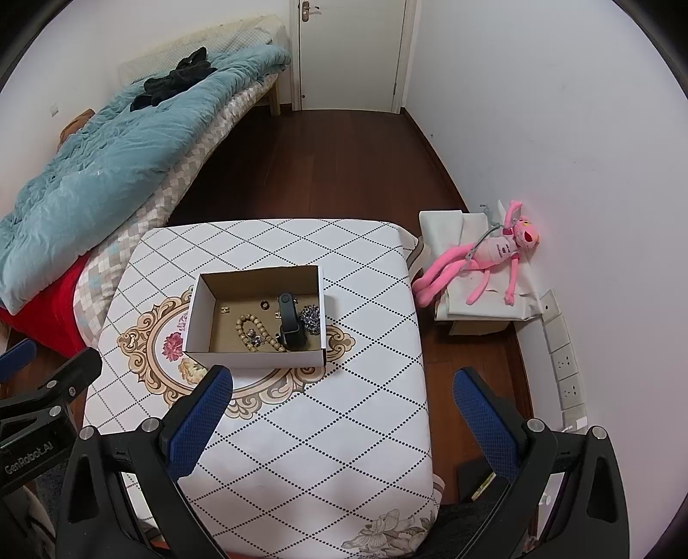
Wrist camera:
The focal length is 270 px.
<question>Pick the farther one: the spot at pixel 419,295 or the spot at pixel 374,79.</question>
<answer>Looks like the spot at pixel 374,79.</answer>
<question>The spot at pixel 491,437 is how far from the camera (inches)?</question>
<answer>About 2.6 in from the camera.</answer>
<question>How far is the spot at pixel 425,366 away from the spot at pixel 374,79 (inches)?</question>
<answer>I'd say 81.6 in.</answer>
